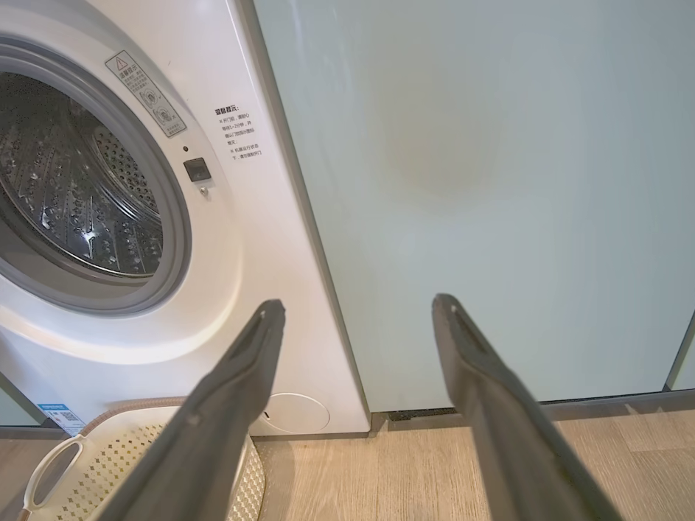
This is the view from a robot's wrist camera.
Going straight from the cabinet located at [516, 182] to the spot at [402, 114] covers 0.13 meters.
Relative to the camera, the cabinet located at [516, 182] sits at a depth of 0.33 meters.
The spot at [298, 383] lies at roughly 0.52 meters from the camera.
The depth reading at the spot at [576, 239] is 0.36 meters.
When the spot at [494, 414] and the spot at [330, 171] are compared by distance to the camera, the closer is the spot at [494, 414].
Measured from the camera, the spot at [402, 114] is 0.31 meters away.
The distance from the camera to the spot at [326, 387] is 0.52 meters.
